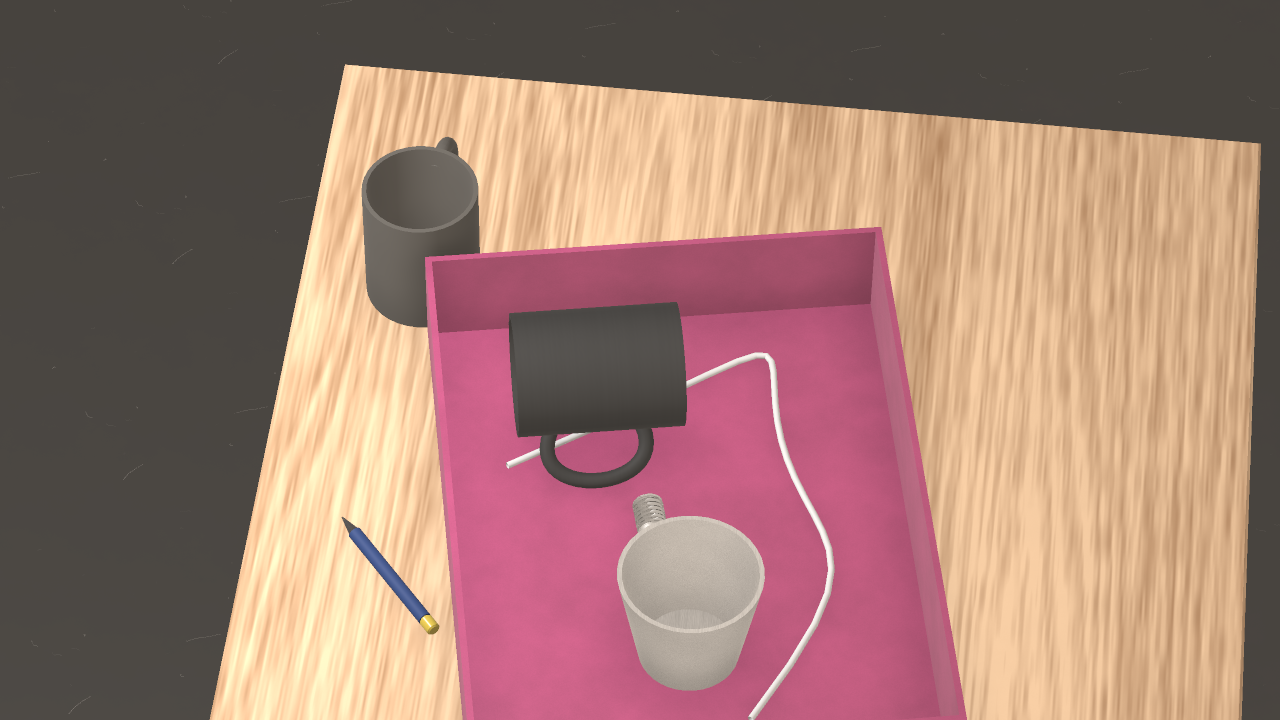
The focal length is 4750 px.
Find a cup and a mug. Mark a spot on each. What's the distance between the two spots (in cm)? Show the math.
Cup: pixel (690, 598), depth ≈ 299.5 cm
Mug: pixel (597, 379), depth ≈ 301.9 cm
Difference across the image ≈ 15.0 cm
Depth difference = 301.9 - 299.5 = 2.4 cm
Straight-line distance = √(difference across the image² + depth difference²) = √(15.0² + 2.4²) = 15.2 cm
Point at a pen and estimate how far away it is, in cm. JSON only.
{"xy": [391, 578], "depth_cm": 301.2}
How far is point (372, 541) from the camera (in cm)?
304.2
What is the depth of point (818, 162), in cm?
325.8
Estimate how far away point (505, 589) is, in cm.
301.4
